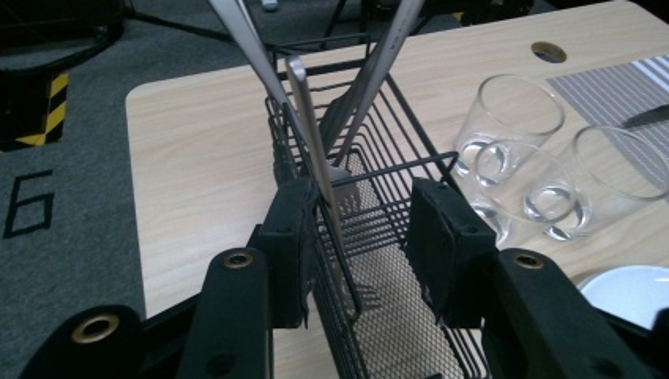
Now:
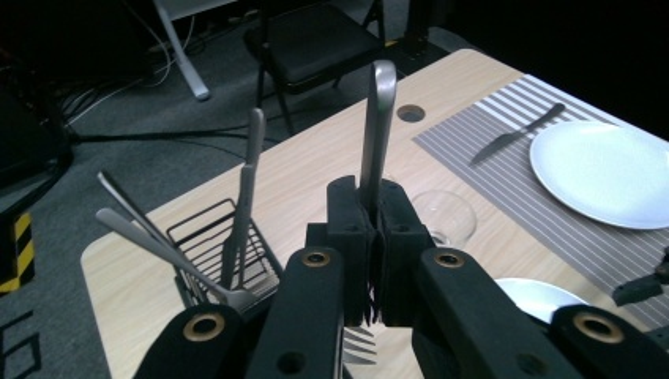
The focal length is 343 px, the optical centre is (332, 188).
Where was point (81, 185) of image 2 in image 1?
[125, 62]
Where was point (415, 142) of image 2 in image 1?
[551, 84]
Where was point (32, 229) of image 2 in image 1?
[67, 92]
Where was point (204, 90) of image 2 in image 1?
[273, 1]
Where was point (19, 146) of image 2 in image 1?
[72, 0]
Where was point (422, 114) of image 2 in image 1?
[561, 57]
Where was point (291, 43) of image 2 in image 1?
out of view
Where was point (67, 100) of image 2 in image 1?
out of view
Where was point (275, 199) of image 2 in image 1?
hidden
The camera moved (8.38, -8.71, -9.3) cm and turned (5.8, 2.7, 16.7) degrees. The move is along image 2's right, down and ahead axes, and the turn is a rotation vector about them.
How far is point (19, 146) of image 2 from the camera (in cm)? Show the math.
Match in image 1: (72, 0)
Lens distortion: small
Without the rotation = (72, 0) rotated by (-5.8, -2.7, -16.7) degrees = (18, 119)
Shift in y = 119 − 146 = -27 px
Pixels from centre = 119 − 188 = -69 px
Depth = (focal length × move down − pixels from centre × move ahead) / shift = (343 × (-8.71) − (-69) × (-9.3)) / (-27) = (-2987.53 − 641.7) / (-27) = -3629.23 / (-27) = 134.4 cm
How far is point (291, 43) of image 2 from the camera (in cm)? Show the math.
Match in image 1: out of view, so can't triangulate
Estimated depth ≈ 120.2 cm
